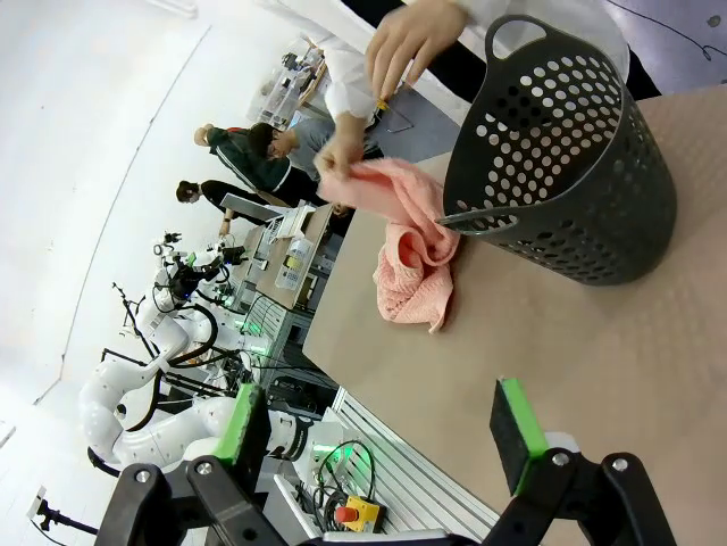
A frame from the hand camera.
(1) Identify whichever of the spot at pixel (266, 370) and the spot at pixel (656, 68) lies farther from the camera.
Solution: The spot at pixel (266, 370)
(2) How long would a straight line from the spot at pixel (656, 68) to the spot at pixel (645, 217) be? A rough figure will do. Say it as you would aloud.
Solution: Six feet
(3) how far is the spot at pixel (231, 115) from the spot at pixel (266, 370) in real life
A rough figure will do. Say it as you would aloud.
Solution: Nine feet
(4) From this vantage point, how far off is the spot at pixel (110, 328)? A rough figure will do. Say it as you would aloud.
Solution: Twelve feet
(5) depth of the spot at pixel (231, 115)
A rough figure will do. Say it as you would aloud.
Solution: Thirteen feet
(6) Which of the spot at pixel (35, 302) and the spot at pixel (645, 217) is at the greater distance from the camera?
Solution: The spot at pixel (35, 302)
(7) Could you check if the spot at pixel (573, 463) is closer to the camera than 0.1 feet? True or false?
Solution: False
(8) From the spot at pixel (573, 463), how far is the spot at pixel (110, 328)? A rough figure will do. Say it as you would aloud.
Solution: Fifteen feet
